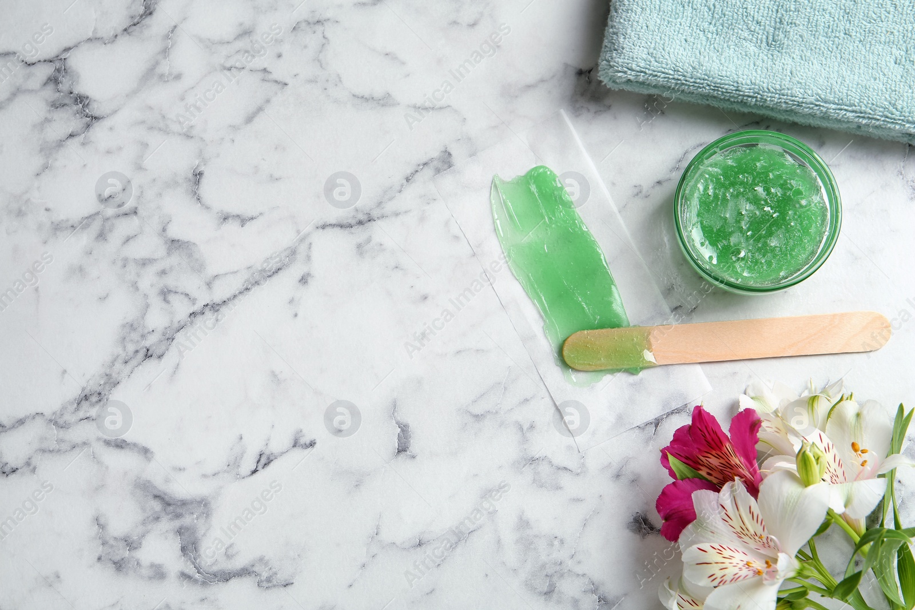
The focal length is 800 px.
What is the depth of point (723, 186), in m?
0.359
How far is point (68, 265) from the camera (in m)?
0.388
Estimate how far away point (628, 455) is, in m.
0.373
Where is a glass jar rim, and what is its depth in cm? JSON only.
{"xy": [796, 152], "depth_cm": 36.7}
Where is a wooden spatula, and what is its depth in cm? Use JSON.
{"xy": [725, 341], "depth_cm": 36.9}
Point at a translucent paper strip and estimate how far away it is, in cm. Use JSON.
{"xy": [629, 270], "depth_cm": 37.7}
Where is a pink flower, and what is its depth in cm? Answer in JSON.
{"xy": [707, 463], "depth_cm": 33.2}
